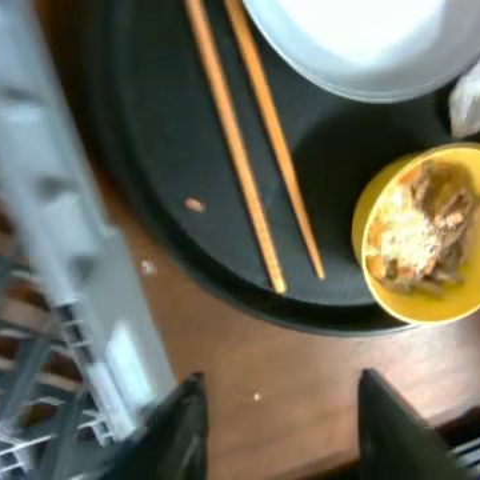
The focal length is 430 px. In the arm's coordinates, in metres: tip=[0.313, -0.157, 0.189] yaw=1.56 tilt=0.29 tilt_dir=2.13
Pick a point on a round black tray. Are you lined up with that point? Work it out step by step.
Round black tray: at (159, 134)
Spot straight below the gripper: (211, 203)
Offset right in the image ≈ -0.028 m
Offset up in the image ≈ 0.044 m
Image right, in the arm's axes = (cos(yaw), sin(yaw)) = (cos(1.56), sin(1.56)) = (0.011, 1.000)
Image up, in the arm's axes = (-sin(yaw), cos(yaw)) = (-1.000, 0.011)
Move = offset right * image right + offset up * image up = -0.028 * (0.011, 1.000) + 0.044 * (-1.000, 0.011) = (-0.044, -0.028) m
New position = tip + move = (0.313, -0.157) + (-0.044, -0.028) = (0.269, -0.185) m
Length of the move = sqrt((-0.044)^2 + (-0.028)^2) = 0.052 m
Lined up (within 0.02 m)? 0.052 >= 0.02, so no
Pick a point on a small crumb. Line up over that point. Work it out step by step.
Small crumb: at (192, 202)
Spot straight below the gripper: (211, 203)
Offset right in the image ≈ -0.011 m
Offset up in the image ≈ 0.001 m
Image right, in the arm's axes = (cos(yaw), sin(yaw)) = (cos(1.56), sin(1.56)) = (0.011, 1.000)
Image up, in the arm's axes = (-sin(yaw), cos(yaw)) = (-1.000, 0.011)
Move = offset right * image right + offset up * image up = -0.011 * (0.011, 1.000) + 0.001 * (-1.000, 0.011) = (-0.001, -0.011) m
New position = tip + move = (0.313, -0.157) + (-0.001, -0.011) = (0.312, -0.168) m
Length of the move = sqrt((-0.001)^2 + (-0.011)^2) = 0.011 m
Lined up before moving (within 0.02 m)? 0.011 < 0.02, so yes
